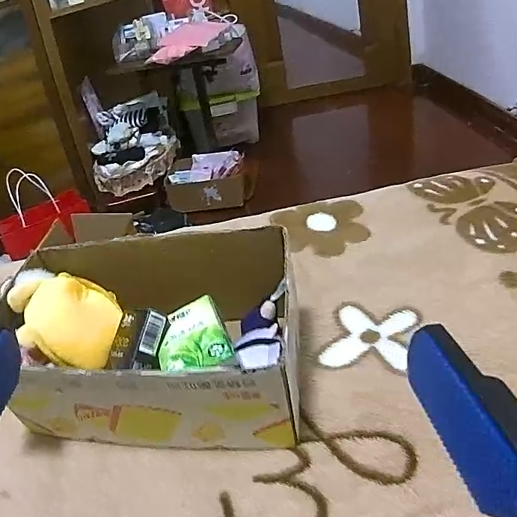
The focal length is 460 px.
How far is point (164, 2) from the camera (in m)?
1.69
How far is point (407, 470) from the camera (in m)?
0.26
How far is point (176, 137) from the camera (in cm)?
155.0
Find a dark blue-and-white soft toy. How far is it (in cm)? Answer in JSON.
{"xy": [262, 334], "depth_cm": 33.0}
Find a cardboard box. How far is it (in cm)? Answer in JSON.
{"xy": [155, 408], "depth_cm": 29.3}
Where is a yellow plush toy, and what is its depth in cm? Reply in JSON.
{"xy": [74, 319], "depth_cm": 33.7}
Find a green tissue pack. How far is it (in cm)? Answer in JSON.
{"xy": [198, 334], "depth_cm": 31.8}
